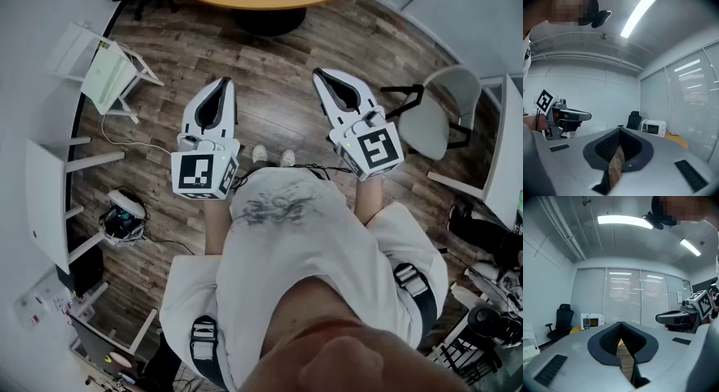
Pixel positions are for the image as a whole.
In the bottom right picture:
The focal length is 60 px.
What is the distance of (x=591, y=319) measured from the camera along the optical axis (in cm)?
91.2

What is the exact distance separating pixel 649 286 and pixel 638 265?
0.81m

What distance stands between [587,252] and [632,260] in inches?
68.81

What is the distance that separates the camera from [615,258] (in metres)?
1.80

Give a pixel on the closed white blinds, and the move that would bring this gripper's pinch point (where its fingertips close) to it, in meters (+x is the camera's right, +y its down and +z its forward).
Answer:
(622,295), offset (0.034, -0.004, 1.530)

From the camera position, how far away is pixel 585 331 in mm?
64

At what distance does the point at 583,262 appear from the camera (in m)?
1.70

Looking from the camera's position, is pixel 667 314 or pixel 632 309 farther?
pixel 632 309

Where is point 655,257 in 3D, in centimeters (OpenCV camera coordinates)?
(138.4, -148.3, 190.6)

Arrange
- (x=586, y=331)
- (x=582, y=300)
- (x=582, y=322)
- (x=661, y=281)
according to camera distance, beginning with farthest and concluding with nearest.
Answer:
(x=661, y=281)
(x=582, y=300)
(x=582, y=322)
(x=586, y=331)

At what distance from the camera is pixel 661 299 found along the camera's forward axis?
170.1 cm

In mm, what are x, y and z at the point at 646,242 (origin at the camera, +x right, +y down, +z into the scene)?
(998, -2007, 1734)

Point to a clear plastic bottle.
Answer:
(586, 323)

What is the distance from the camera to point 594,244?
5.800ft

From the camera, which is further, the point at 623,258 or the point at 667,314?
the point at 623,258

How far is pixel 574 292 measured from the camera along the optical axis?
1539 mm

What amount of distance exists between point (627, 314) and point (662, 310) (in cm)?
117.7

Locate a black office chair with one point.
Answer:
(562,320)

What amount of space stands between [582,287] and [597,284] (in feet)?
1.72

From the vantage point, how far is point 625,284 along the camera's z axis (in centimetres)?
169.9
